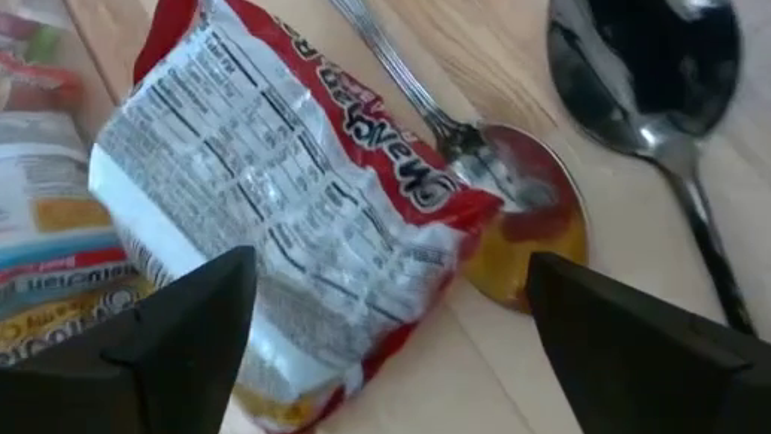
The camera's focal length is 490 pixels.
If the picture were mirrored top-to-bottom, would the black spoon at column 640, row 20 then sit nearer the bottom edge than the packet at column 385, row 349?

Yes.

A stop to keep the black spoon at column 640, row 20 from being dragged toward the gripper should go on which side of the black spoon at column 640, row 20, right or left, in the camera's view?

Left.

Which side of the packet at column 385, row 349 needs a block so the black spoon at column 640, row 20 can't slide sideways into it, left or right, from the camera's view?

Right.

